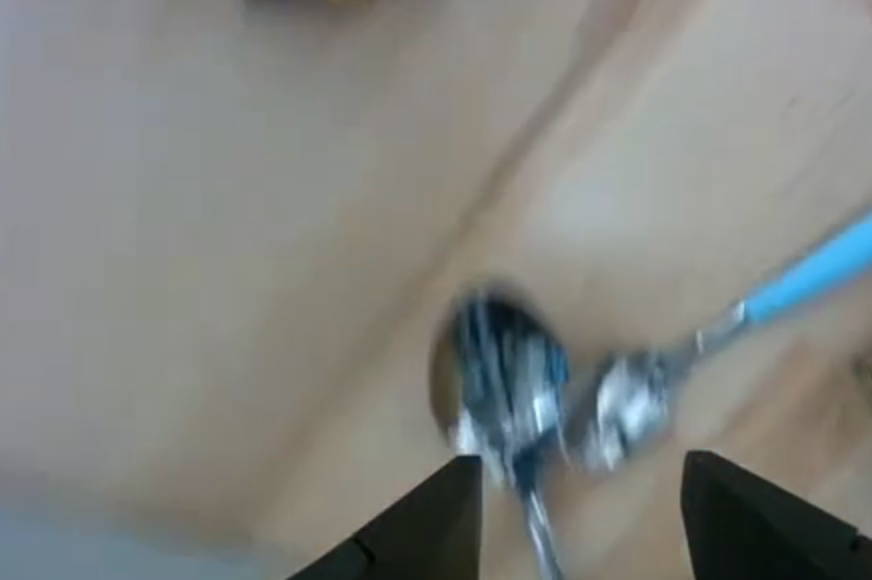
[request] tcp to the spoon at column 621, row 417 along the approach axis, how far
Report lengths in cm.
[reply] Approximately 7.2 centimeters.
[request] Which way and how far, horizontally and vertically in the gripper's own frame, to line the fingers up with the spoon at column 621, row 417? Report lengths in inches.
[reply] The in-plane displacement from the gripper axis to the spoon at column 621, row 417 amounts to 0.7 inches right and 0.8 inches down.
